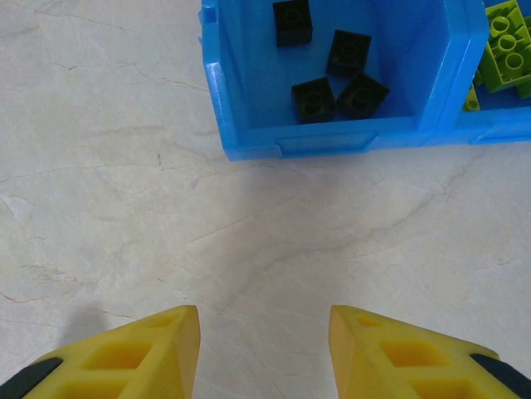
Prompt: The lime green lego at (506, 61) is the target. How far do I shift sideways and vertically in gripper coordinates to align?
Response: Right: 19.3cm; up: 5.9cm

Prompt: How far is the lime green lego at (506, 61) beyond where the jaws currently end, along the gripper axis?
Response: 20.7cm

